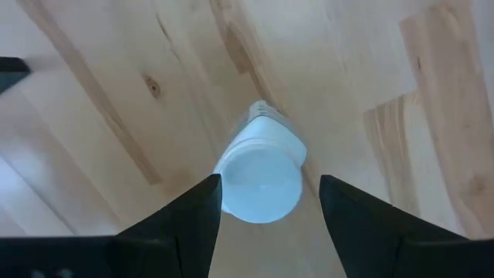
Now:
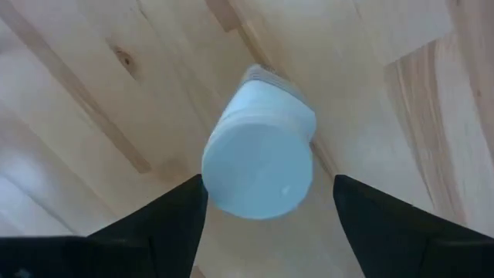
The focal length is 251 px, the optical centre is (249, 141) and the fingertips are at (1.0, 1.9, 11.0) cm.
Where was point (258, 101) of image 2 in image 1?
[263, 133]
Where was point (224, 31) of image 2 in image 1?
[238, 72]
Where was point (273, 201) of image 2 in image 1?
[269, 211]
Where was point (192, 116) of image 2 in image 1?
[203, 137]
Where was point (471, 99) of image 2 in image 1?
[431, 142]
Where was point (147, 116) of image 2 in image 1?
[164, 135]
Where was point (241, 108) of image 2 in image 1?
[250, 137]
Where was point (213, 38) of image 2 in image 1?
[228, 77]
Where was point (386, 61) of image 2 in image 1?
[364, 107]
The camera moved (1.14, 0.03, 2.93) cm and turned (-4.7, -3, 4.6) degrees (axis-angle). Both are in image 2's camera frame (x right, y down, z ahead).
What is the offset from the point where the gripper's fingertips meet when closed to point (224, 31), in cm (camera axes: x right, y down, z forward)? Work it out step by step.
In image 1: (238, 72)
Lens distortion: small
Without the rotation = (238, 72) rotated by (4.7, 3, -4.6) degrees = (245, 50)
Parallax in x = 245 - 224 = 21 px
Pixels from centre = 245 - 249 = -4 px
Depth = (focal length * move right - pixels from centre * move ahead) / parallax = (251 * 1.14 - (-4) * 2.93) / 21 = (286.14 - (-11.72)) / 21 = 297.86 / 21 = 14.2 cm
Right of the camera = (x - centre x) * depth / focal length = (224 - 249) * 14.2 / 251 = -1.4 cm
Down from the camera = (y - centre y) * depth / focal length = (31 - 141) * 14.2 / 251 = -6.2 cm
Offset = (right, down, depth) - fingertips = (-1.4, -6.2, 14.2) - (1.0, 1.9, 11.0) = (-2.4, -8.1, 3.2) cm
Between the fingers? no
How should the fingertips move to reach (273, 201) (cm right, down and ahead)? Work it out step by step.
In image 1: (269, 211)
Lens distortion: small
Without the rotation = (269, 211) rotated by (4.7, 3, -4.6) degrees = (286, 187)
Parallax in y = 187 - 201 = -14 px
Pixels from centre = 187 - 141 = 46 px
Depth = (focal length * move down - pixels from centre * move ahead) / parallax = (251 * 0.03 - 46 * 2.93) / (-14) = (7.53 - 134.78) / (-14) = -127.25 / (-14) = 9.1 cm
Right of the camera = (x - centre x) * depth / focal length = (273 - 249) * 9.1 / 251 = 0.9 cm
Down from the camera = (y - centre y) * depth / focal length = (201 - 141) * 9.1 / 251 = 2.2 cm
Offset = (right, down, depth) - fingertips = (0.9, 2.2, 9.1) - (1.0, 1.9, 11.0) = (-0.1, 0.3, -1.9) cm
Between the fingers? yes
